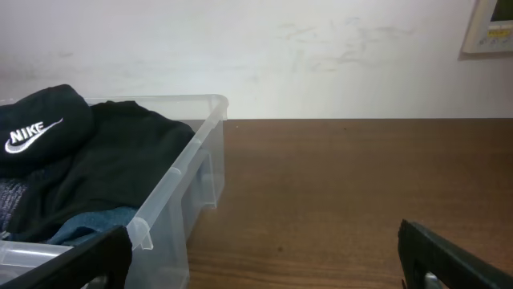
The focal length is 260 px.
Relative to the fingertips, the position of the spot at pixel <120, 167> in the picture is higher.
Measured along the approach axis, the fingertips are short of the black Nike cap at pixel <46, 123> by 16.4 centimeters.
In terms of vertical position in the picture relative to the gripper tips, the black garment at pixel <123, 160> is further up.
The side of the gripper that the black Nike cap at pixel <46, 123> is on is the left.
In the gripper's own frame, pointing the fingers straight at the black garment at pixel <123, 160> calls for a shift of 12.4 centimeters left and 4.6 centimeters down.
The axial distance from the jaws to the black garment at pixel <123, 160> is 14.4 centimeters.
